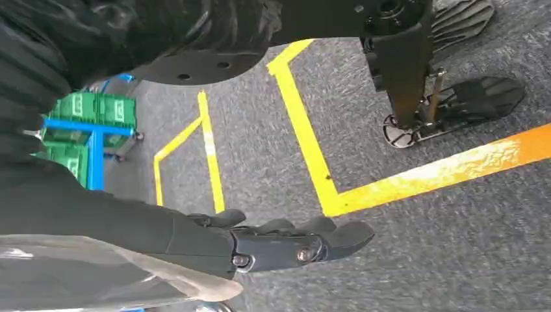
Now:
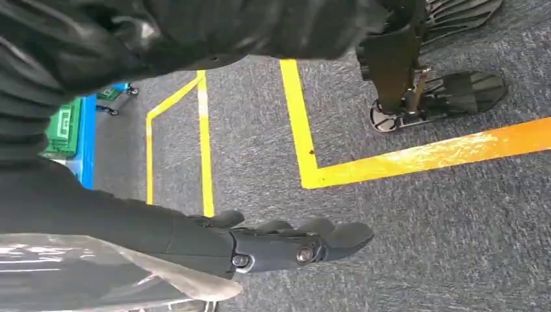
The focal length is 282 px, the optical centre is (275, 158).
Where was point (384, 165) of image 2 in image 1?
[409, 183]
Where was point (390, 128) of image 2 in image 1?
[408, 143]
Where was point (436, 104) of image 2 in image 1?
[452, 114]
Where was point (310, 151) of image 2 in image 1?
[327, 177]
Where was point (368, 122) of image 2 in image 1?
[382, 140]
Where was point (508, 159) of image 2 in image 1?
[547, 162]
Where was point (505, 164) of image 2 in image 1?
[544, 167]
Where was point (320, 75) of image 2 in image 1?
[323, 99]
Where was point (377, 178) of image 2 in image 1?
[405, 197]
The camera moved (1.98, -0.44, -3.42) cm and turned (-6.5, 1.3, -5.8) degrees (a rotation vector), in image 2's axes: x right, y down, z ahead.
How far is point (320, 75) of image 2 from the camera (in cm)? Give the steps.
In image 1: (323, 99)
Lens distortion: small
Corrected for the turn = (323, 99) rotated by (6.5, -1.3, 5.8) degrees = (325, 70)
Disparity in x = 325 - 320 = 5 px, too small to triangulate
Estimated depth ≈ 82.6 cm
